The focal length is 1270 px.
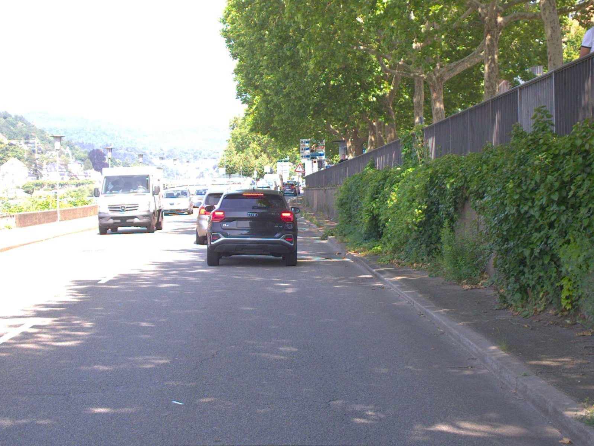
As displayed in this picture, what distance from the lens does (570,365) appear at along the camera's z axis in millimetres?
10027

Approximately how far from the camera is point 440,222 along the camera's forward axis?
21391mm

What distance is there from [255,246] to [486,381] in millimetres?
14199

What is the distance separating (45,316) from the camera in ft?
49.5

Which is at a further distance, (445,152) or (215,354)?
(445,152)

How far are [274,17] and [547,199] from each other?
34.2 metres

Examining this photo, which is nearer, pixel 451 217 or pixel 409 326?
pixel 409 326

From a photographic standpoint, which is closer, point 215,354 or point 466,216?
point 215,354

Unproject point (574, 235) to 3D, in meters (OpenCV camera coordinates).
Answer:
(2.61, 0.11, 12.05)

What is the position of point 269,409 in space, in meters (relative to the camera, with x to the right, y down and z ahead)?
(-0.19, 1.29, 8.93)

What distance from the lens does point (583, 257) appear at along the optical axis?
12.1 m

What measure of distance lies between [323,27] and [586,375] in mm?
30360

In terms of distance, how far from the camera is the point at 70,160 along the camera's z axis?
61886mm

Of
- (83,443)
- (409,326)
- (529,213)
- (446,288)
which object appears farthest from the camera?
(446,288)

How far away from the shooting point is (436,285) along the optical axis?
60.2 feet

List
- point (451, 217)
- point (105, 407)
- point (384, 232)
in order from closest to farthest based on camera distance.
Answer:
point (105, 407), point (451, 217), point (384, 232)

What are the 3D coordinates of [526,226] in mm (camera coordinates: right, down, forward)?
(2349, 33, 13069)

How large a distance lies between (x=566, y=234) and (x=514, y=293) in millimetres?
2411

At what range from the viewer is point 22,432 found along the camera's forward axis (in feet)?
26.4

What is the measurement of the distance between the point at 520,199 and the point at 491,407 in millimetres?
4165

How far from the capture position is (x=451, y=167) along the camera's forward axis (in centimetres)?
2053

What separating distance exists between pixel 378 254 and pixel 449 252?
4976 mm

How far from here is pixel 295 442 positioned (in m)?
7.75
